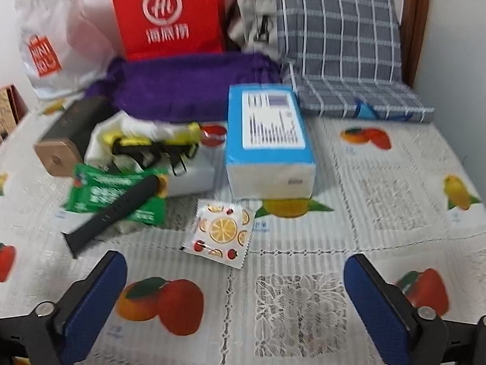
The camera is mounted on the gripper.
Toward which side of the frame must the folded grey checked cloth near (x=342, y=32) be moved to get to the small fruit-print sachet? Say left or right.
Left

In the photo, is the folded grey checked cloth near (x=342, y=32) further right or further left than the blue tissue pack?
Right

The blue tissue pack wider than 2 inches?
Yes

does moving the folded grey checked cloth near (x=342, y=32) to the blue tissue pack mean bringing it closer to the camera or farther from the camera?
Closer

Moving the folded grey checked cloth near (x=342, y=32) so it sits at the small fruit-print sachet: farther from the camera, or closer to the camera?
Closer

If the blue tissue pack is your reference, is the small fruit-print sachet up or down in this image?
Down

Going by the picture alone, is the small fruit-print sachet up or down from the folded grey checked cloth near (x=342, y=32)? One word.
Down

